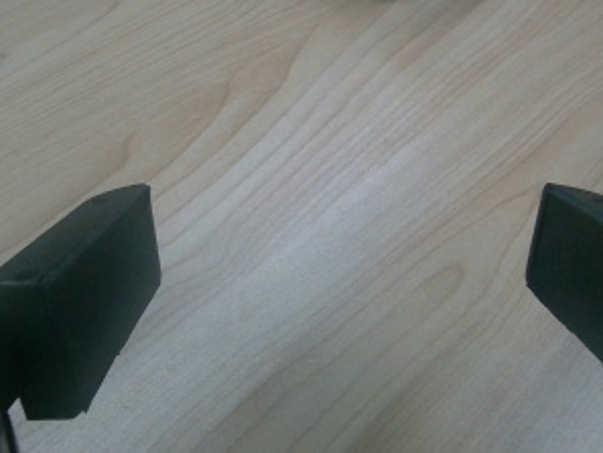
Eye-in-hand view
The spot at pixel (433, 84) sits 20 cm from the camera.
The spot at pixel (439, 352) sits 13 cm from the camera.
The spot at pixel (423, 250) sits 15 cm from the camera.
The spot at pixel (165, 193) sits 17 cm from the camera.
